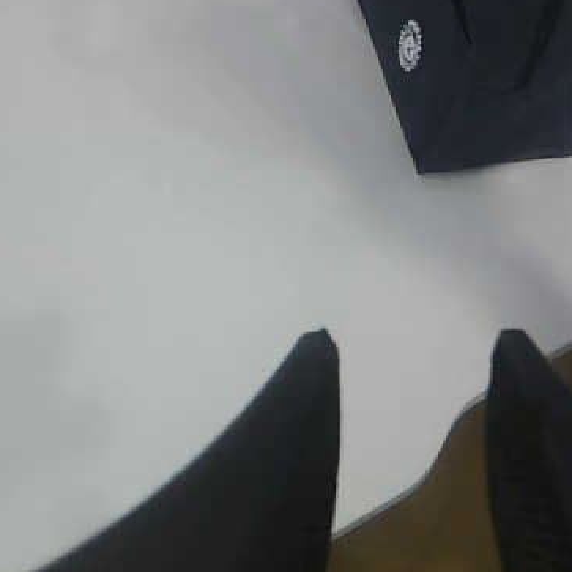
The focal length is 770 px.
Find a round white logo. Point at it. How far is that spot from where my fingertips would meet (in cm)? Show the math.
Where the fingertips would meet: pixel (418, 411), depth ~ 12.0 cm
Round white logo: pixel (408, 44), depth ~ 52.2 cm
Forward = object depth - fingertip depth = 52.2 - 12.0 = 40.2 cm
Right of the fingertips ~ 0.3 cm
Down from the fingertips ~ -12.8 cm
Straight-line distance = sqrt(forward**2 + right**2 + down**2) = sqrt(40.2**2 + 0.3**2 + (-12.8)**2) = 42.2 cm
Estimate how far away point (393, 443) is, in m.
0.44
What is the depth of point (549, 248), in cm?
51.0
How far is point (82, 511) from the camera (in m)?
0.41
